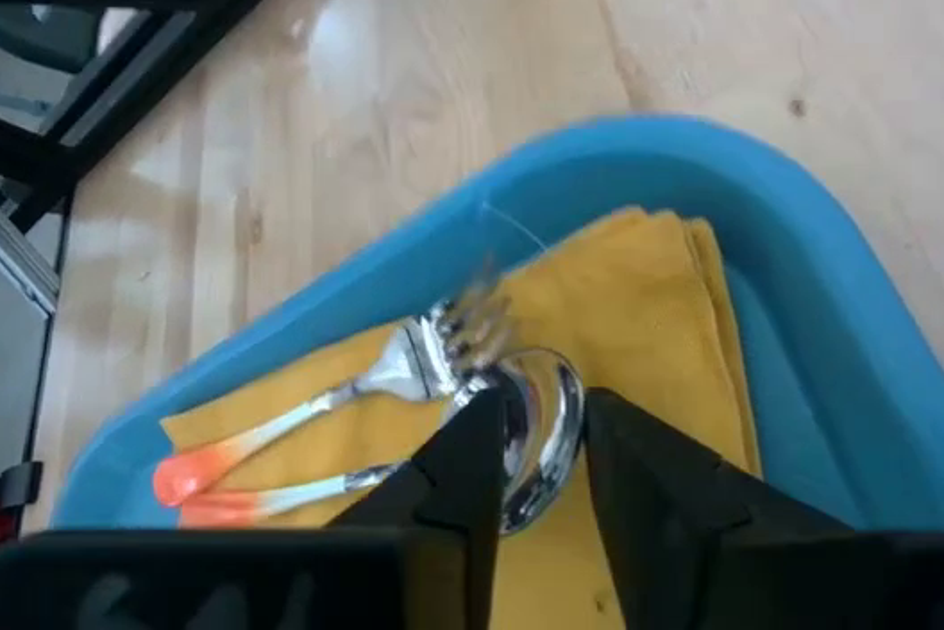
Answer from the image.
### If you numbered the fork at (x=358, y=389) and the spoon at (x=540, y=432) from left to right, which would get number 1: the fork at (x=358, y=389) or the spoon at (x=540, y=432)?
The fork.

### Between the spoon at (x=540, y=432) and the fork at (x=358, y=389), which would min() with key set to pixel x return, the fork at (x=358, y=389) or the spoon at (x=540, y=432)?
The fork.

